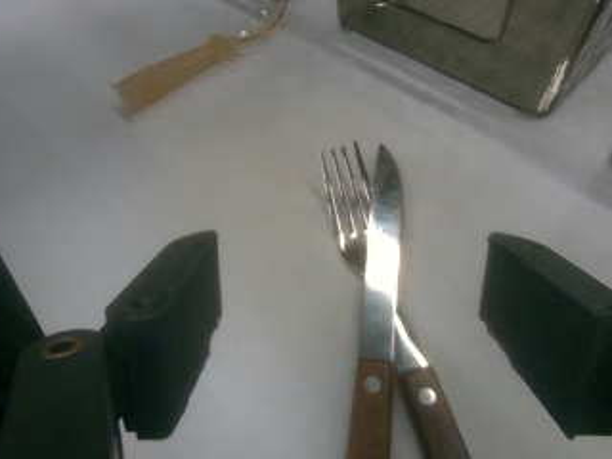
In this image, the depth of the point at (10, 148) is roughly 254 millimeters.
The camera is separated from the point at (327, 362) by 163 millimeters.
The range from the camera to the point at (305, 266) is 187 millimeters.
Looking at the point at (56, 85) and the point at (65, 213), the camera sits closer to the point at (65, 213).
